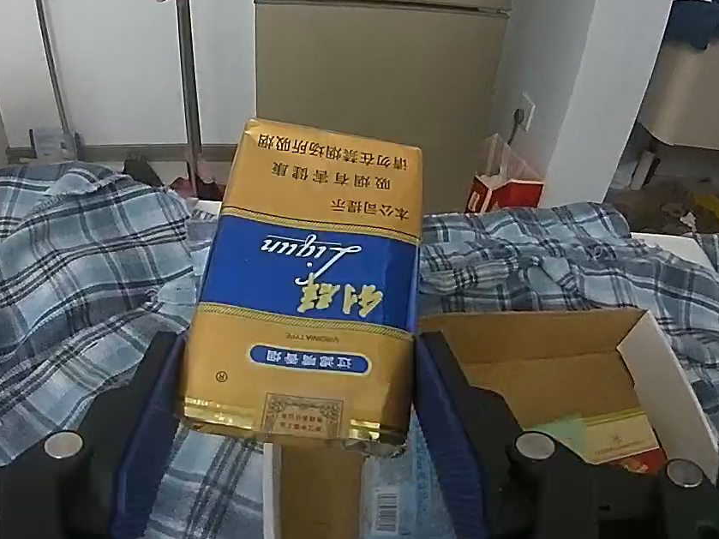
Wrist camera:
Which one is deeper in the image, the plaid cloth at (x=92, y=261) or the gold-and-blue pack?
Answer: the plaid cloth
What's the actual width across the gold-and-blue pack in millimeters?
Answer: 48 mm
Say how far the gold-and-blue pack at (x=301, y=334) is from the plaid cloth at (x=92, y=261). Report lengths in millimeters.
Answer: 247 mm
